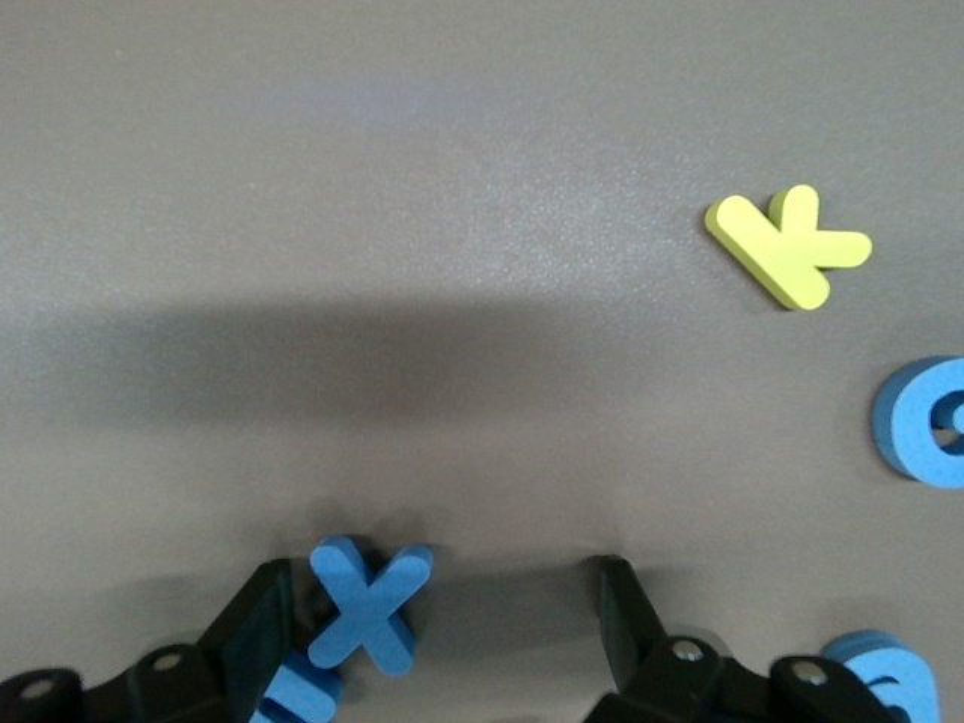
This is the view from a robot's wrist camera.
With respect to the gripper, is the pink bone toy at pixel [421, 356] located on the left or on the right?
No pink bone toy visible
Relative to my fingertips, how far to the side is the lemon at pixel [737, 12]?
Not in view
